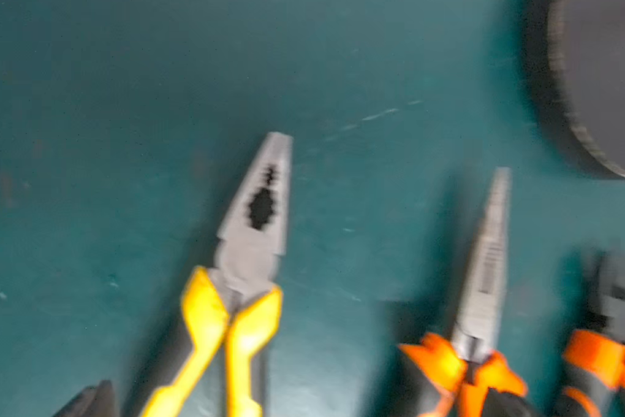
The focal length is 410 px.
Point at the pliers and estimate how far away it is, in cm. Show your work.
Pixel: (451, 368)
Edges: (400, 355), (526, 386)
Size in pixels = √((526 − 400)² + (386 − 355)²) = 130 px
Real size ≈ 5.6 cm
Depth = focal length × real size ÷ size in pixels = 410 × 5.6 ÷ 130 = 17.7 cm
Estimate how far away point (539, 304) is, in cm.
20.0
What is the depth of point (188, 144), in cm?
15.3
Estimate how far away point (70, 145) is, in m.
0.142
